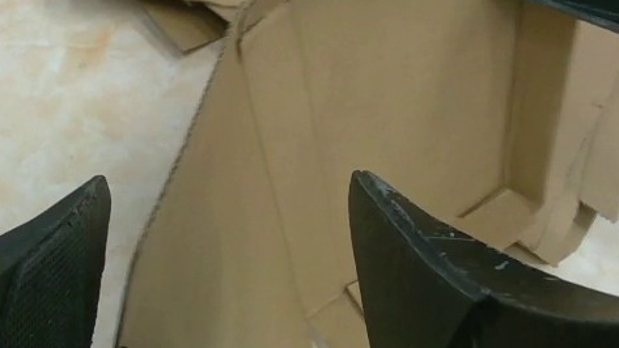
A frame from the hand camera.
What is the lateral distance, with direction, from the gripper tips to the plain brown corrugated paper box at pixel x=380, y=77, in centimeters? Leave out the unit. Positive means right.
6.5
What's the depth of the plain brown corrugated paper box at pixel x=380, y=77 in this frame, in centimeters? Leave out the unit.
25.2
